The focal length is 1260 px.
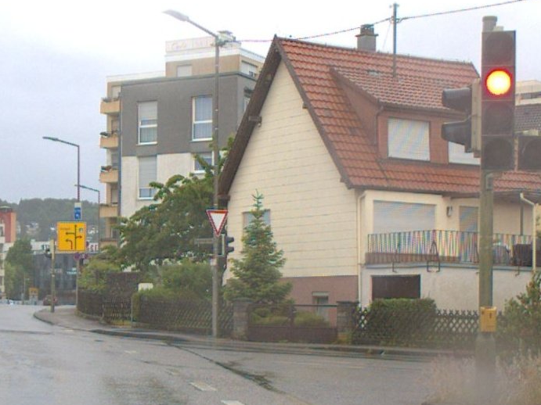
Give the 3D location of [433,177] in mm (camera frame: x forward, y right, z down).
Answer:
(39733, 5014, -699)

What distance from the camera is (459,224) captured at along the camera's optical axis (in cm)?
3992

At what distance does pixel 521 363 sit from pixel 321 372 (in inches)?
382

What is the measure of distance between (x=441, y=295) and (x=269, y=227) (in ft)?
18.0

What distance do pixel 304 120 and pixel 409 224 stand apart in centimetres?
473

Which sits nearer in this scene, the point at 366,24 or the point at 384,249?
the point at 384,249

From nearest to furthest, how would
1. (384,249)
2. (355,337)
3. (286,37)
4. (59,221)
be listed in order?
(355,337)
(384,249)
(286,37)
(59,221)

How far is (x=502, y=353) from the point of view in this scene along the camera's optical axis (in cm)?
1263

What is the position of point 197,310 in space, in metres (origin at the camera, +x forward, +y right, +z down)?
(37.42, -2.17, 3.07)

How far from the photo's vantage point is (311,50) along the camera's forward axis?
4158 cm

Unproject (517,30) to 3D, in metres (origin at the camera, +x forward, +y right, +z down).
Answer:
(10.38, 1.96, -1.31)

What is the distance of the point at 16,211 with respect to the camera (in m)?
66.0

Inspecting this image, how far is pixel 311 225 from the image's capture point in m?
39.9

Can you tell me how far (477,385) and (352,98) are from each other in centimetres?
2883

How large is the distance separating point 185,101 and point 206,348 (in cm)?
3992

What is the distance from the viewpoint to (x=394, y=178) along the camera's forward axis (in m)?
38.7

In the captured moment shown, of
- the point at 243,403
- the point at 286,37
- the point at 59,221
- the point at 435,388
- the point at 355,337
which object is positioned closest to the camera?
the point at 435,388

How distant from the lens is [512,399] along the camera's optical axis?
11966 millimetres

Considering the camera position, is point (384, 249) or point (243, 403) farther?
point (384, 249)

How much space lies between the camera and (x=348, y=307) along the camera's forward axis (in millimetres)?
33855

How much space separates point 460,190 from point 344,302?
7534 millimetres

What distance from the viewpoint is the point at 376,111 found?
3951 centimetres

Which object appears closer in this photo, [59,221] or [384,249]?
[384,249]
